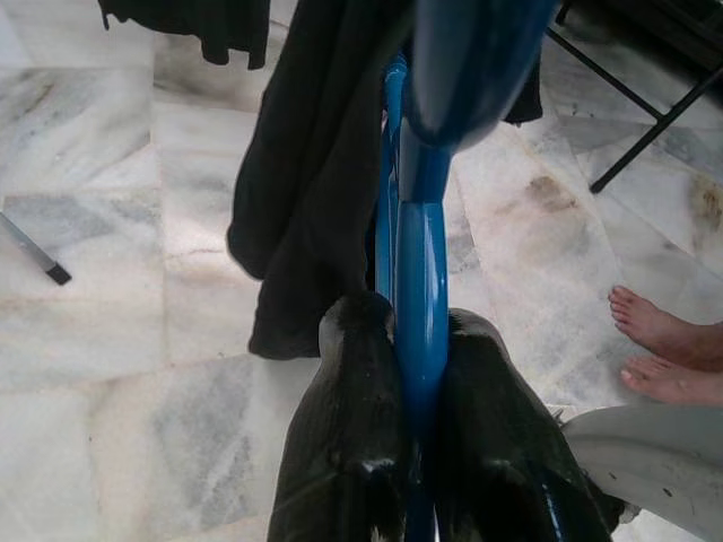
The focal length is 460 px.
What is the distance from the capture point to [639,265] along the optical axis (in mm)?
1001

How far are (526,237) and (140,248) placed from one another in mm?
770

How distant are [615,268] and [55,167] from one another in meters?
1.154

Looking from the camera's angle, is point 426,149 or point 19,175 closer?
point 426,149

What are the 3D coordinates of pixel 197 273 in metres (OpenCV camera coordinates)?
(-0.301, 0.001, 0.816)

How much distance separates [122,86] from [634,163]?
1.215m

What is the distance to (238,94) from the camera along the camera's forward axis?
3.266ft

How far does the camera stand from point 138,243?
2.696ft

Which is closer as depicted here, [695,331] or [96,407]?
[96,407]

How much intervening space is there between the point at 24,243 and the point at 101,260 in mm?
113

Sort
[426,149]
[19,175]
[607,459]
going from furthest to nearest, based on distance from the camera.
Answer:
[19,175], [607,459], [426,149]

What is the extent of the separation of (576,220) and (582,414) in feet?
2.359

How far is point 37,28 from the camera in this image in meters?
0.983

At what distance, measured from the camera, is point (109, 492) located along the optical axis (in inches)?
25.97

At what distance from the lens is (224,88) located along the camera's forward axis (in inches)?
39.21

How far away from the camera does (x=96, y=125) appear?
906 millimetres

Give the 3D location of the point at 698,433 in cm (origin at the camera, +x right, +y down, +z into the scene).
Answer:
(21.4, 10.2, 28.9)

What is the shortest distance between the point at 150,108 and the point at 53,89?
0.195 meters

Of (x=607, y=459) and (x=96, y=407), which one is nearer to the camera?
(x=607, y=459)

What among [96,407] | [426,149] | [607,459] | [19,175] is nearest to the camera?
[426,149]

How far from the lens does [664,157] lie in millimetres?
1176

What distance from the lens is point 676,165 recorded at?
3.841 ft

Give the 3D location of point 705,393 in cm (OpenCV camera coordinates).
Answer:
(54.9, 19.4, 72.9)
